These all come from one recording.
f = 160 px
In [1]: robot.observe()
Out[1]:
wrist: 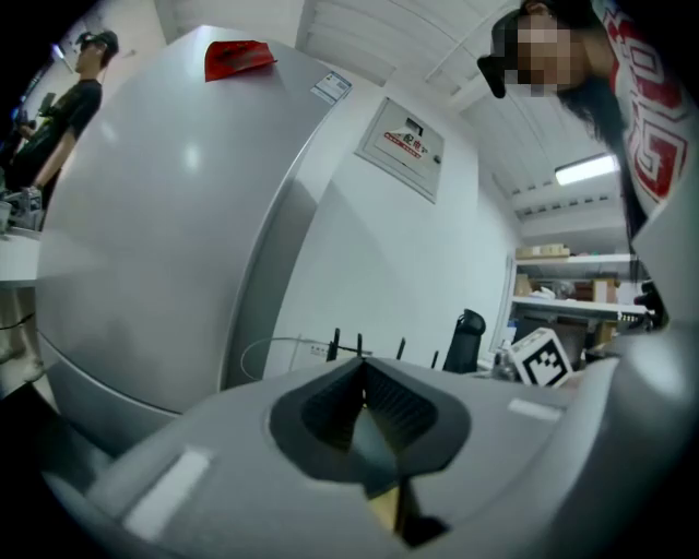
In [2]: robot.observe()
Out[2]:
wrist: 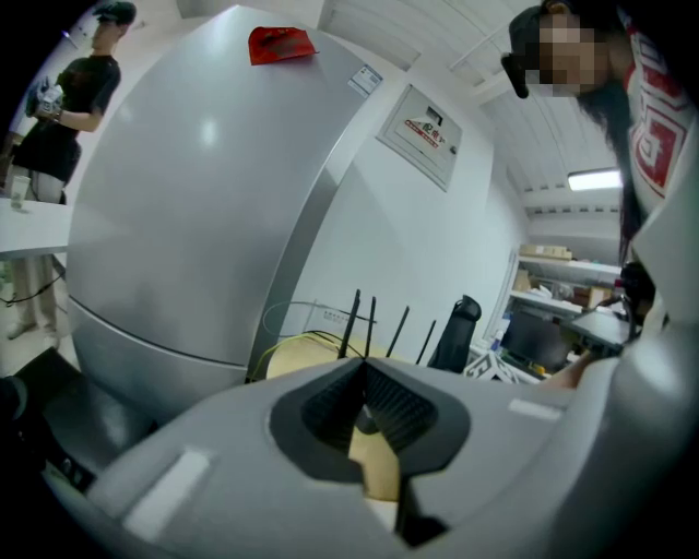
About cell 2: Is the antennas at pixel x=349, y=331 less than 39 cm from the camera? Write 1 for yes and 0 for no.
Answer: 1
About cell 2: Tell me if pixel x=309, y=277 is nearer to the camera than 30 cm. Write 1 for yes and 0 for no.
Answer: 0
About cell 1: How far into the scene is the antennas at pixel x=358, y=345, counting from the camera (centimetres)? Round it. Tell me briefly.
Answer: I'd estimate 33 cm.
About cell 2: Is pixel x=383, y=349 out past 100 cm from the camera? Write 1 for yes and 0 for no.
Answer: 0
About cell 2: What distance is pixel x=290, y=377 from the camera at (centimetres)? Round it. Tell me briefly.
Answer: 8 cm from the camera.
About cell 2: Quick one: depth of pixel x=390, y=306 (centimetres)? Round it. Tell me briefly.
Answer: It's about 76 cm away.
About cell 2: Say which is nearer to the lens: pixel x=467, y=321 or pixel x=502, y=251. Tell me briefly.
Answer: Should be pixel x=467, y=321.
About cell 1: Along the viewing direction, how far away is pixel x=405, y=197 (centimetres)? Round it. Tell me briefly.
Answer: Close to 68 cm.
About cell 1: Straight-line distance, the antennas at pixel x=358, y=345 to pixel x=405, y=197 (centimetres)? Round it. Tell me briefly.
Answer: Just about 65 cm.
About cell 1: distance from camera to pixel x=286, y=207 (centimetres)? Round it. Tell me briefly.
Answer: Estimated at 70 cm.
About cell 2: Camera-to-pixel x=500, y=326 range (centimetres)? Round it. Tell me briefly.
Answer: Pixel x=500, y=326 sits about 125 cm away.
